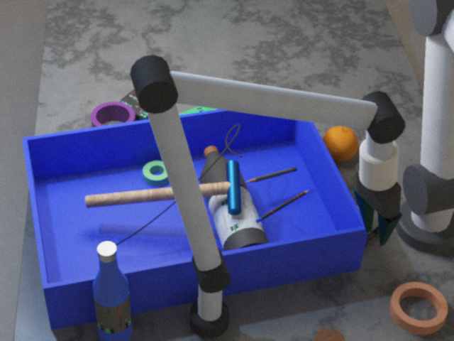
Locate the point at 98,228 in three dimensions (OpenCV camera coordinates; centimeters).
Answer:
(-25.9, 11.7, 168.8)

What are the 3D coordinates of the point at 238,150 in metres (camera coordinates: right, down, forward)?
(0.026, -0.045, 1.872)

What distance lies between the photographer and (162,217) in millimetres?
1717

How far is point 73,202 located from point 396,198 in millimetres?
716

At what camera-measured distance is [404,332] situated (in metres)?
1.530

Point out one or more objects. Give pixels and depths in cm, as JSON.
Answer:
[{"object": "hammer", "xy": [167, 193], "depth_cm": 162.7}]

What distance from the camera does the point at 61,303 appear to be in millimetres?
1467

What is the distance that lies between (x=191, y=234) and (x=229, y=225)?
0.916 feet

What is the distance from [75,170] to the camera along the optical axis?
179.1 cm

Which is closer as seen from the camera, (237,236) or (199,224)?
(199,224)

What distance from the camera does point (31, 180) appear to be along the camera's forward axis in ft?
5.299

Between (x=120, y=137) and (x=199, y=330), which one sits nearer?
(x=199, y=330)

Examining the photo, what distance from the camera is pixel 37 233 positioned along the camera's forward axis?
1518 mm

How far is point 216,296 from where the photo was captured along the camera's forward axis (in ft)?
4.749

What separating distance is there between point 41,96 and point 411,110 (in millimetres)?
888

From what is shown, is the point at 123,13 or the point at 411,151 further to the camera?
the point at 123,13

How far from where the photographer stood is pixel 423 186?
158.0 cm

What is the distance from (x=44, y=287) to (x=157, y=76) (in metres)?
0.517
